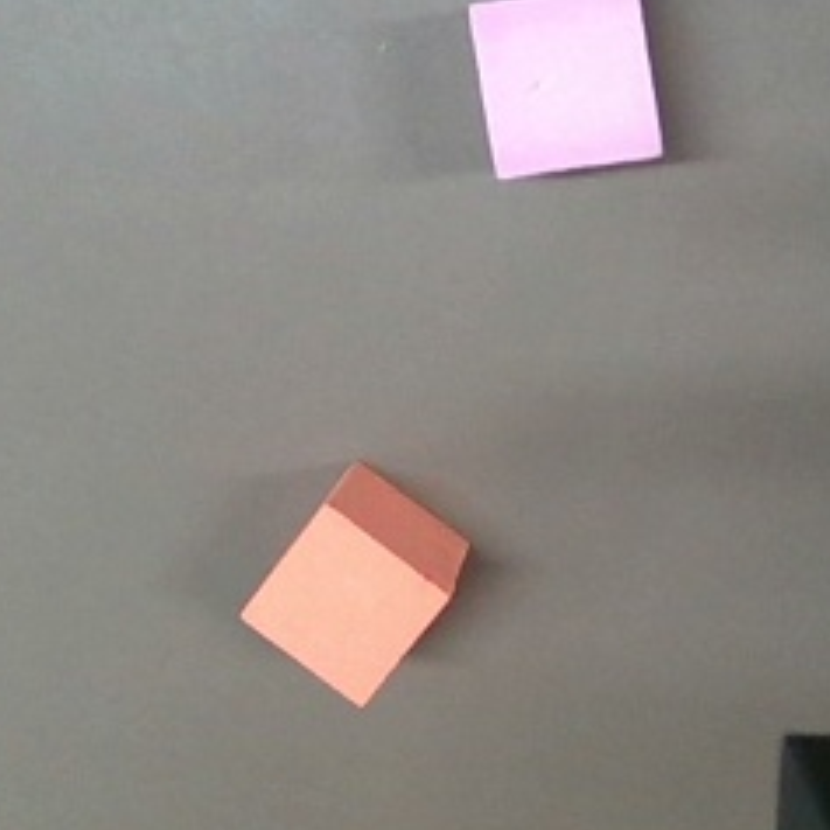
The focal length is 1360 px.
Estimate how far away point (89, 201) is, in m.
0.57
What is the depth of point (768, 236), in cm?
53.8
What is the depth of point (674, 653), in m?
0.57
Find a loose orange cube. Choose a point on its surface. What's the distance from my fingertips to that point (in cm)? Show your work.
Where the fingertips would meet: pixel (380, 804), depth ≈ 16.4 cm
Loose orange cube: pixel (355, 583), depth ≈ 51.7 cm
Forward = object depth - fingertip depth = 51.7 - 16.4 = 35.3 cm
Right of the fingertips ≈ -3.2 cm
Down from the fingertips ≈ 4.9 cm
Straight-line distance = sqrt(forward^2 + right^2 + down^2) = sqrt(35.3^2 + (-3.2)^2 + 4.9^2) = 35.8 cm
